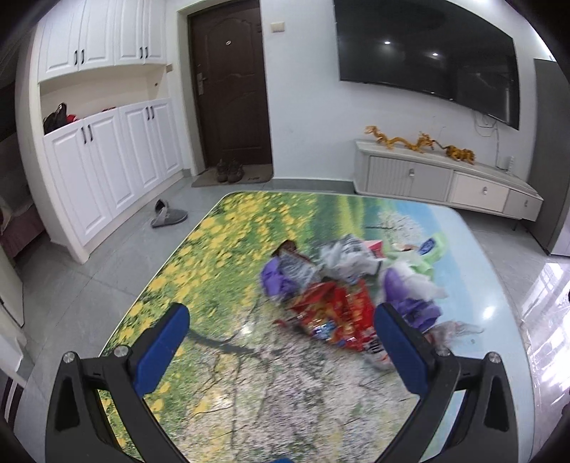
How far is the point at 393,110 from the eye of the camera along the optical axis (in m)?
1.122

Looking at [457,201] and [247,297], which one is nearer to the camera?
[247,297]

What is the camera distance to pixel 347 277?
10.03 inches

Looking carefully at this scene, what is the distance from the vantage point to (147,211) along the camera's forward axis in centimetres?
158.1

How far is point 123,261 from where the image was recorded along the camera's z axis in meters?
1.068

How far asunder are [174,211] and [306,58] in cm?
138.2

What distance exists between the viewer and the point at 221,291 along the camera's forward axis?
278mm

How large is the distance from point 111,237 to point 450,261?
1.880 metres

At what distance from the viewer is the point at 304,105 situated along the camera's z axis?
4.148 feet

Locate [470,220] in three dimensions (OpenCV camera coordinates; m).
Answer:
(1.389, -0.145, 1.166)

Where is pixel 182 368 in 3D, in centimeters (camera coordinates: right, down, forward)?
(-10.7, 13.7, 18.7)

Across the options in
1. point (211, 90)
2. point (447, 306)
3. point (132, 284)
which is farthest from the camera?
point (211, 90)

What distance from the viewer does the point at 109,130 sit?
110.7 cm

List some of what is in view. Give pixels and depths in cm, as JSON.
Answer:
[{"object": "table", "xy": [214, 356], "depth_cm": 20.2}, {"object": "red snack wrapper", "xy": [331, 313], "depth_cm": 20.3}, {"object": "green bag", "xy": [428, 256], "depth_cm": 22.4}]

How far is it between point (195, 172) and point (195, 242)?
82.99 inches

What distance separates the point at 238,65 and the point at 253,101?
439 mm

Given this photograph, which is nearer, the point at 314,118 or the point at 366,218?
the point at 366,218

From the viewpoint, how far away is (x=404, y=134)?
1.187 m
